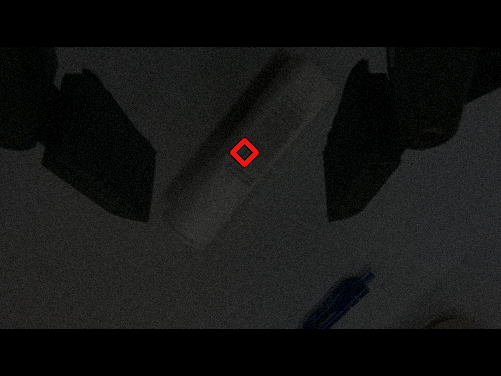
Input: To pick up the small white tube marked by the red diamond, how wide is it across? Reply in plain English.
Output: Somewhere near 2.2cm.
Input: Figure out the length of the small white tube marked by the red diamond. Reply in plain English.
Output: Around 8.8cm long.
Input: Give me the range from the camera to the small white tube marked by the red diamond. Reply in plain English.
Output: 12.6cm from the camera.
